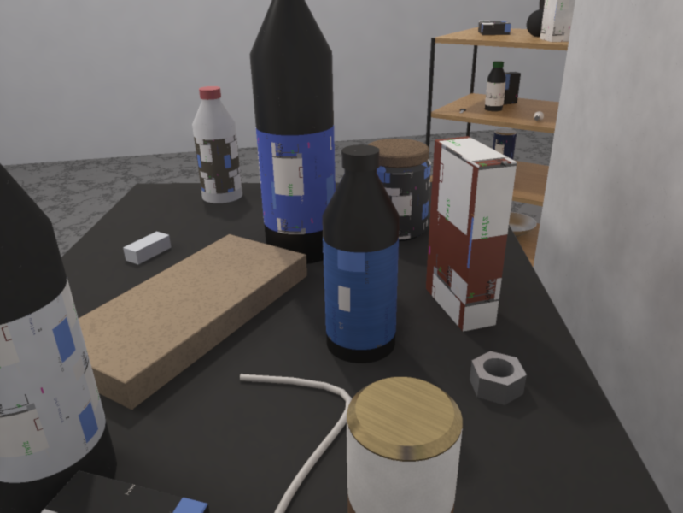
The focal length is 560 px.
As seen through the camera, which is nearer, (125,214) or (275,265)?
(275,265)

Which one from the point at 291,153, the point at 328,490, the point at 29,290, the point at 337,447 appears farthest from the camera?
the point at 291,153

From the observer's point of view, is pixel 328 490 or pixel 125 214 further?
pixel 125 214

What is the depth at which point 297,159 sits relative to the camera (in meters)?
0.611

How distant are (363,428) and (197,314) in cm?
31.4

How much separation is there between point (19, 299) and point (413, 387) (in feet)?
0.691

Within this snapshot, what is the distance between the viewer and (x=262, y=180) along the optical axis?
2.122ft

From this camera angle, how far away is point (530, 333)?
53.9 centimetres

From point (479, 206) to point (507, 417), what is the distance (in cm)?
17.4

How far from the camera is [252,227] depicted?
30.19 inches

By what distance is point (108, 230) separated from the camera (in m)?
0.767

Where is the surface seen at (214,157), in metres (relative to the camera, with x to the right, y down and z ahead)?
(-0.183, -0.143, 0.817)

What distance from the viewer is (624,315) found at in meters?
0.649

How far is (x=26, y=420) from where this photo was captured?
0.324m

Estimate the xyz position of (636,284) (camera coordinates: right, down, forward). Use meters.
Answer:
(0.324, 0.030, 0.620)

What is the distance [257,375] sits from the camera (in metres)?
0.481

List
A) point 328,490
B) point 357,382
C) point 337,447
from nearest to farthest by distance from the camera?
point 328,490 → point 337,447 → point 357,382

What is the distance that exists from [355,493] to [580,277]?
0.614 m

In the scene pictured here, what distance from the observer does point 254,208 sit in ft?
2.720

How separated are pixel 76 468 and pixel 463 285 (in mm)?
345

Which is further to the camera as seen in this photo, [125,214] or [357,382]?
[125,214]

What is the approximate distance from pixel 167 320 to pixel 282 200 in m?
0.193

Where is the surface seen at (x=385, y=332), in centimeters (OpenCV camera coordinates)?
(3.9, 6.6, 49.6)
